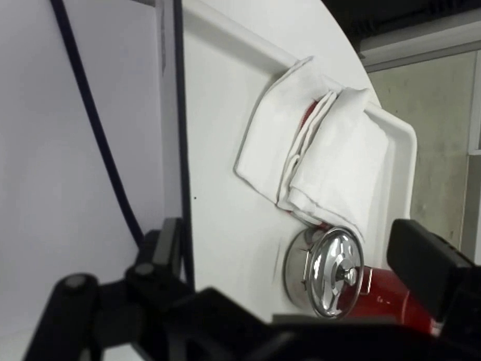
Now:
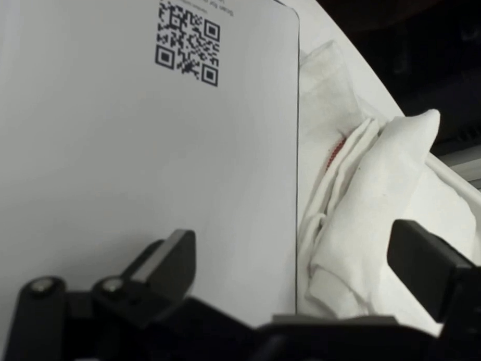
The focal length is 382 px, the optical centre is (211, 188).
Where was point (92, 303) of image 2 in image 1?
on the gripper
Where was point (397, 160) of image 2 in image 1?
[342, 122]
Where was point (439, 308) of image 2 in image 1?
on the gripper
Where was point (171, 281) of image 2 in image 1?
on the gripper
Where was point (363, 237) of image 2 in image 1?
[317, 169]
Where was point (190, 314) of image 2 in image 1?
on the gripper
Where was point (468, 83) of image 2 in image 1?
out of view
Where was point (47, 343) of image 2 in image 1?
on the gripper
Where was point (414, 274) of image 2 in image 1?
on the gripper
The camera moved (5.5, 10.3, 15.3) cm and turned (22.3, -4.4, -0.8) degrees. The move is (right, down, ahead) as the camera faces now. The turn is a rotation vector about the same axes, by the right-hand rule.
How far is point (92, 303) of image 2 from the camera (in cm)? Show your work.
In image 1: it moves with the camera, so can't triangulate
Estimated depth ~ 10.2 cm
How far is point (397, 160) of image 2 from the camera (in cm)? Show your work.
In image 1: (342, 122)
Lens distortion: small
Without the rotation = (342, 122) rotated by (-22.3, 4.4, 0.8) degrees = (377, 275)
Shift in y = 275 - 160 = 115 px
Pixels from centre = 275 - 188 = 87 px
Depth = (focal length * move down - pixels from centre * move ahead) / shift = (382 * 10.3 - 87 * 15.3) / 115 = (3934.6 - 1331.1) / 115 = 2603.5 / 115 = 22.6 cm
